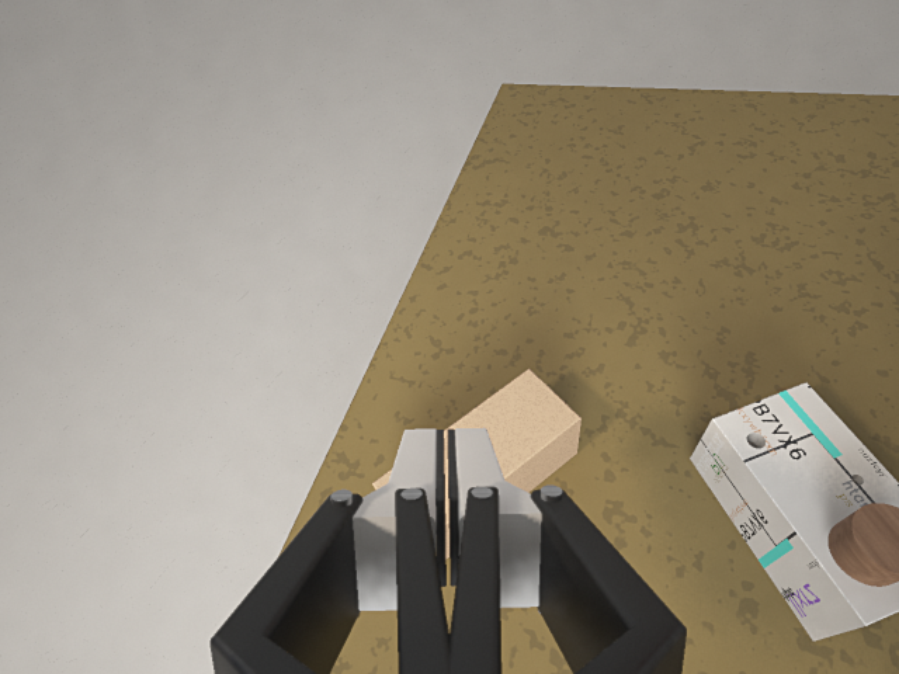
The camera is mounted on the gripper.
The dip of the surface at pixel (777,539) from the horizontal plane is 90°.
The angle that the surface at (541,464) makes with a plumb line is 0°.
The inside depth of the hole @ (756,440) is 1.0 cm.
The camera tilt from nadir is 37°.
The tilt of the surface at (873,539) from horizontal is 0°.
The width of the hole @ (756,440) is 0.8 cm.
